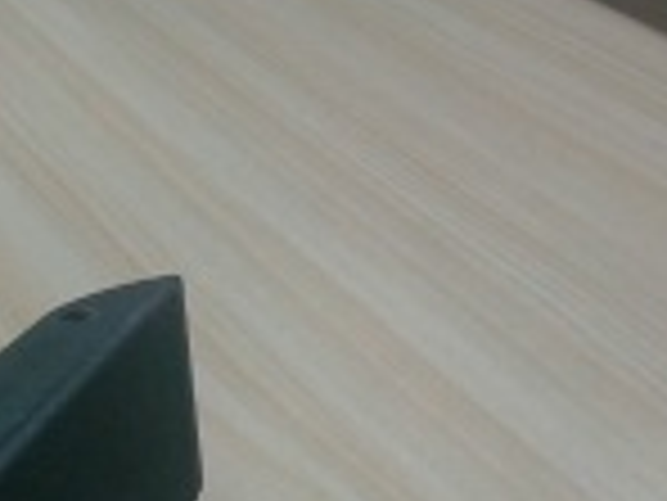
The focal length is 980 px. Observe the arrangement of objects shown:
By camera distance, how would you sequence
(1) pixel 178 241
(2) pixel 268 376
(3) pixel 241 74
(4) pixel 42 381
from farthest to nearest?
1. (3) pixel 241 74
2. (1) pixel 178 241
3. (2) pixel 268 376
4. (4) pixel 42 381

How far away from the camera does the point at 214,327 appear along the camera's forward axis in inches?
10.76

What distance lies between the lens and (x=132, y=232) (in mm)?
306

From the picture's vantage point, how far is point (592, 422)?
23.8 centimetres

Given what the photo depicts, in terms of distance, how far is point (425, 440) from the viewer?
238 millimetres

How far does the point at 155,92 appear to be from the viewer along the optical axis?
37.0 cm

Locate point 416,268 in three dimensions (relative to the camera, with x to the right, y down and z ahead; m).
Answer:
(0.025, 0.005, 0.288)

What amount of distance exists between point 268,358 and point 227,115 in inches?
4.83

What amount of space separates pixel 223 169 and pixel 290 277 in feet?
0.20

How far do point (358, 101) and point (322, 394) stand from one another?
0.14 m

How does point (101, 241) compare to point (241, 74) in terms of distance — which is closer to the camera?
point (101, 241)

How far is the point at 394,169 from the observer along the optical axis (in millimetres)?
328

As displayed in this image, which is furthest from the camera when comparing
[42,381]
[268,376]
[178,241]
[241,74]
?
[241,74]

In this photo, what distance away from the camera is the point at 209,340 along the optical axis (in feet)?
0.88

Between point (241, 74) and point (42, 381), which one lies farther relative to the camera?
point (241, 74)

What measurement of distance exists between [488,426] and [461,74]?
176mm

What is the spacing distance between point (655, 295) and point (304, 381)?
10.3 centimetres

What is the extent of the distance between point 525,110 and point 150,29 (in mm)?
155

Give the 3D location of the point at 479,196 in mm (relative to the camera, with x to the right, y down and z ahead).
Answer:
(48, -18, 314)

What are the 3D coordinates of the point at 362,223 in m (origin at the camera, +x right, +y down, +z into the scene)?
(0.010, -0.008, 0.306)

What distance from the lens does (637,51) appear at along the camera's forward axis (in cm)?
38.8

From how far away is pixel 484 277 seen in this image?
283 millimetres

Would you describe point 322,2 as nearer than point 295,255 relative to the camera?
No
